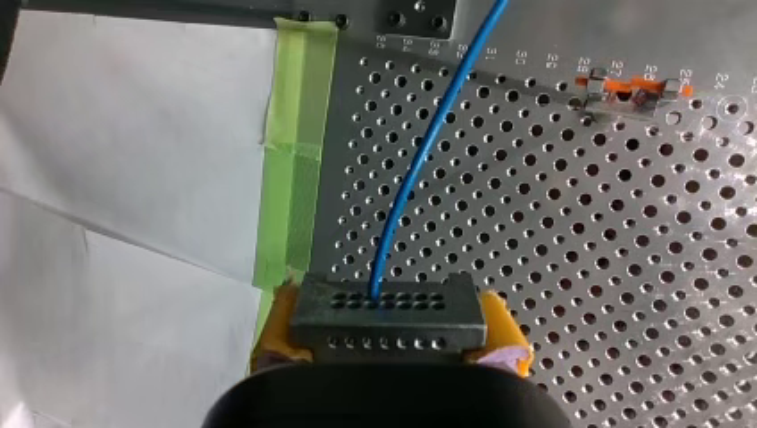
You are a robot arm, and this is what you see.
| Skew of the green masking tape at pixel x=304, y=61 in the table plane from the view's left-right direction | 81 degrees |
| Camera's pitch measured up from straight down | 21 degrees |
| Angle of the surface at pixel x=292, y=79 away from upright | 90 degrees |
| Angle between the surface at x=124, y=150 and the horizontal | 4 degrees |
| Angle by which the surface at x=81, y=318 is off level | 6 degrees |
